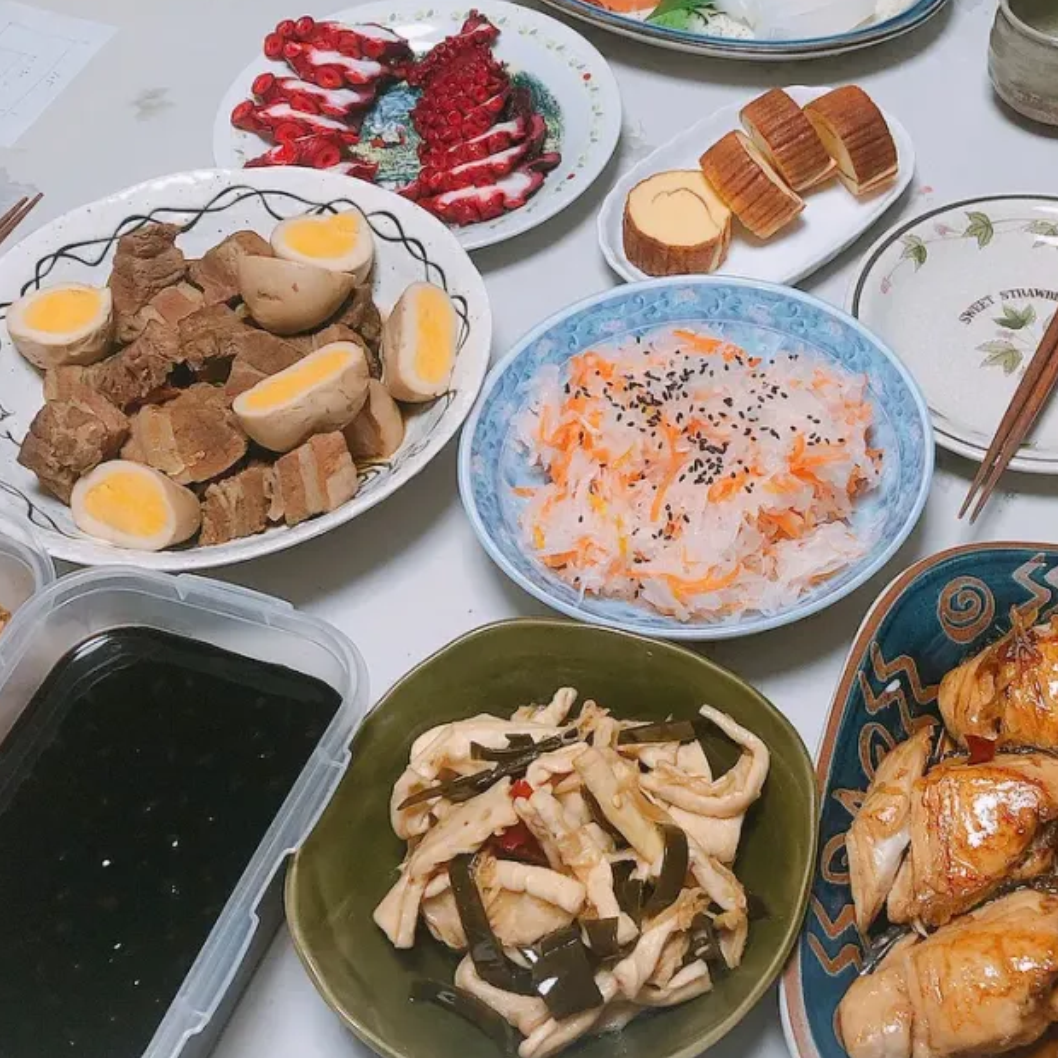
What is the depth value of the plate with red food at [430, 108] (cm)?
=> about 96.8 cm
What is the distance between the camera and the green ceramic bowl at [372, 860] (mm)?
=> about 710 mm
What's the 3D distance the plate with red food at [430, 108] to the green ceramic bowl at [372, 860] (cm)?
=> about 39.8 cm
